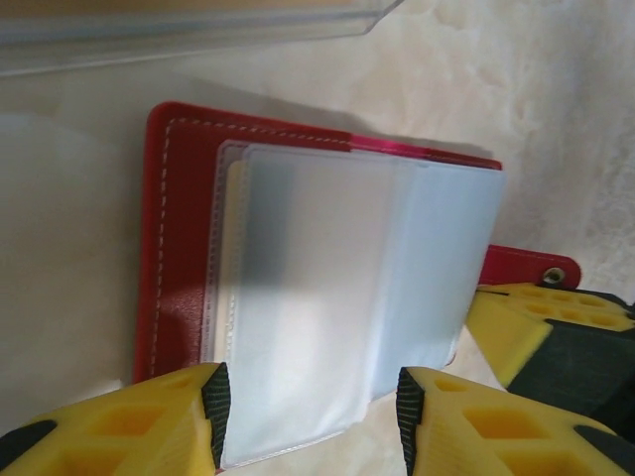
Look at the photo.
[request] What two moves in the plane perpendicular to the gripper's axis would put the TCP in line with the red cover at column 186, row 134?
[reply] 28 millimeters to the left / 56 millimeters up
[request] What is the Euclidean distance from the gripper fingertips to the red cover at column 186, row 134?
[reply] roughly 64 millimeters
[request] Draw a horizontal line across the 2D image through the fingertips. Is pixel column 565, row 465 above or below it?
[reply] below
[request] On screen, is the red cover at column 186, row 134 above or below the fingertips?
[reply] above
